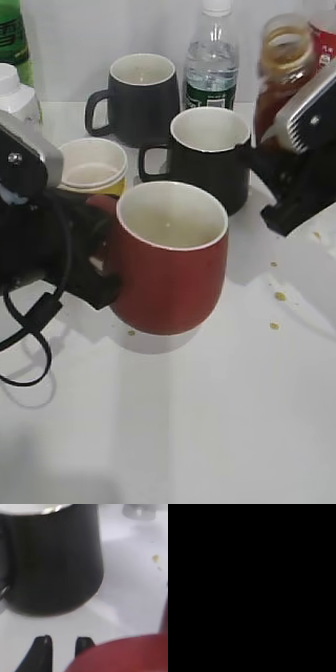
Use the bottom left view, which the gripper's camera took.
Operator: Which one is closer to the lens, the handle @ column 128, row 671 or the spot at pixel column 142, row 524, in this image?
A: the handle @ column 128, row 671 B: the spot at pixel column 142, row 524
Robot: A: the handle @ column 128, row 671
Operator: Which of the two, the spot at pixel column 136, row 535 or the spot at pixel column 53, row 596, is further from the camera?
A: the spot at pixel column 53, row 596 B: the spot at pixel column 136, row 535
Robot: B: the spot at pixel column 136, row 535
Operator: Which of the spot at pixel column 3, row 526 and the spot at pixel column 28, row 610 is at the greater distance from the camera?
A: the spot at pixel column 3, row 526 B: the spot at pixel column 28, row 610
Robot: B: the spot at pixel column 28, row 610
Operator: quick q: the spot at pixel column 85, row 528 under 0.53 m from the cam?
A: Yes B: No
Robot: A: Yes
